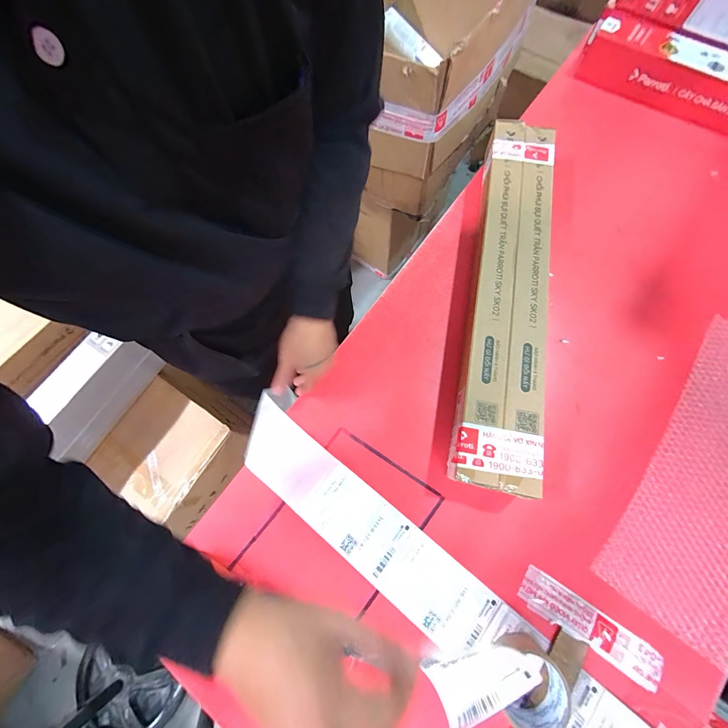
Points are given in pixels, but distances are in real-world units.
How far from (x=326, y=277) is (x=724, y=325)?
2.316ft

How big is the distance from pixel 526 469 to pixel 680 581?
28.5 cm

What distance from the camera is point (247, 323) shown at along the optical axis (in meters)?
0.437

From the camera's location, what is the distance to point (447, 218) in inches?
24.93

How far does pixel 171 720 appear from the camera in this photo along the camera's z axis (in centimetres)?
106.1

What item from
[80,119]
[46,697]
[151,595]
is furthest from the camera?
[46,697]

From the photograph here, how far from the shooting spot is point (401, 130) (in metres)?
0.700

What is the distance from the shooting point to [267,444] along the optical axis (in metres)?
0.513

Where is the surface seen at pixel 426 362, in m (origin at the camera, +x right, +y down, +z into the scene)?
(0.111, -0.003, 0.548)

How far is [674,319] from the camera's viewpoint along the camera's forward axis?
0.550 m

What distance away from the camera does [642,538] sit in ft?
1.506

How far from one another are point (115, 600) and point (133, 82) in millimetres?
329

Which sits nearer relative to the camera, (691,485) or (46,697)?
(691,485)

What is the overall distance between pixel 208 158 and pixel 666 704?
791mm

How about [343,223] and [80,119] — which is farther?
[343,223]

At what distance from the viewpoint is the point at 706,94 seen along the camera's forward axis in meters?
0.635

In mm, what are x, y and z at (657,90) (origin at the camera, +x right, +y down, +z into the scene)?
(628, -585, 664)

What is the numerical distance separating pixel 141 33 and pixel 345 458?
0.476 meters

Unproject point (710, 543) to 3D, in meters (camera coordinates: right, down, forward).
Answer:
(0.506, 0.263, 0.454)

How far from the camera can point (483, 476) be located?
425 mm

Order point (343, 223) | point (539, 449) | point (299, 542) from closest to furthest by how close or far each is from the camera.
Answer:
point (343, 223) → point (539, 449) → point (299, 542)

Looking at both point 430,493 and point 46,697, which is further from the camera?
point 46,697

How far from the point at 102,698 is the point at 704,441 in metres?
1.720
